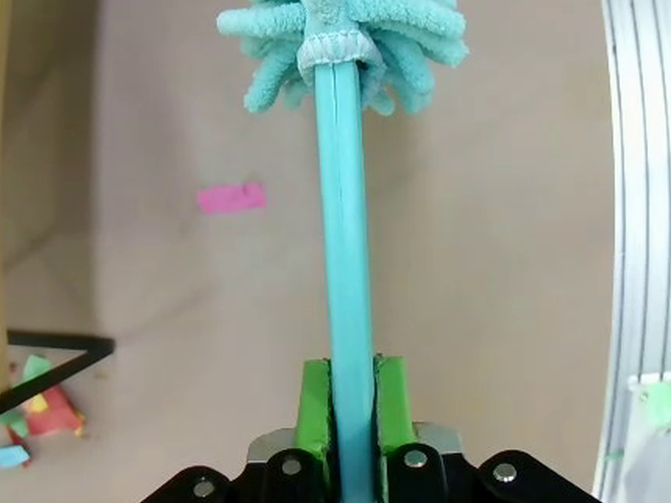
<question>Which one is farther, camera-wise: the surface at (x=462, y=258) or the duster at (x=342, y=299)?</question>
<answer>the surface at (x=462, y=258)</answer>
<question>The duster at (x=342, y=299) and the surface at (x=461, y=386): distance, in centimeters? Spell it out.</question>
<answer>thirty-two centimetres</answer>
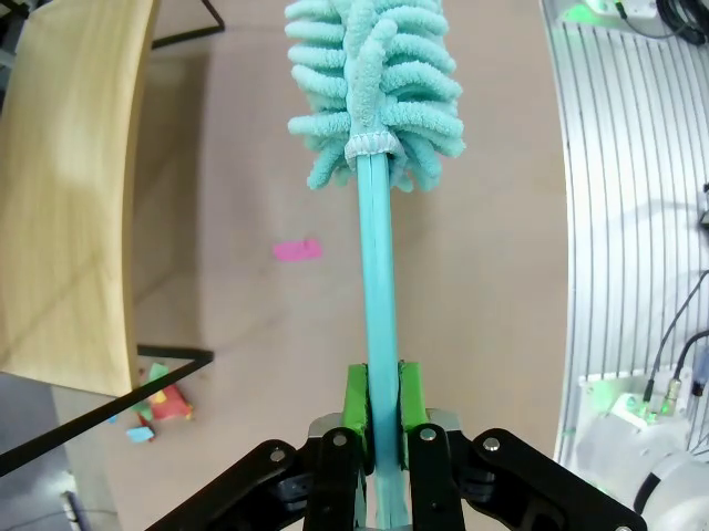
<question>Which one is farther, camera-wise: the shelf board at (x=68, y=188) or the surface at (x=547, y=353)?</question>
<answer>the surface at (x=547, y=353)</answer>
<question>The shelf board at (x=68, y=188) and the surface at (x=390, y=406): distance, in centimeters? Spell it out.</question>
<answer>thirty-one centimetres</answer>
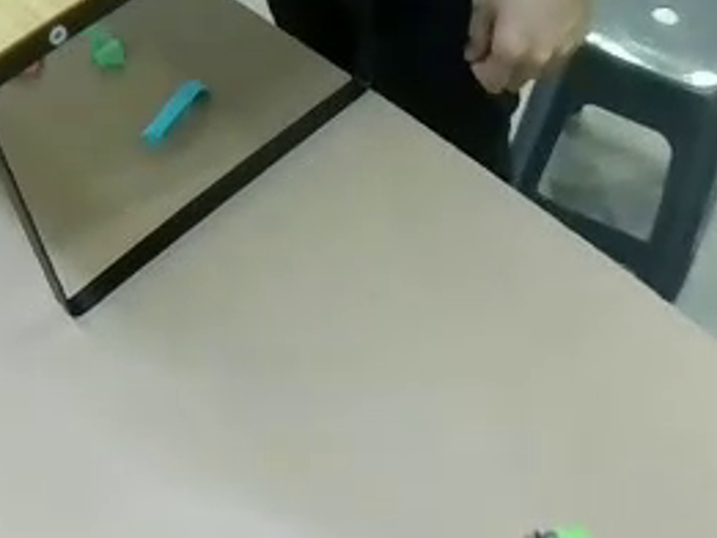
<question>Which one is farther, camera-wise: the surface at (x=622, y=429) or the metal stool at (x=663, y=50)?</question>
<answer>the metal stool at (x=663, y=50)</answer>
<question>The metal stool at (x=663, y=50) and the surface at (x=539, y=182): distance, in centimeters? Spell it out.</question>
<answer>thirty-seven centimetres</answer>
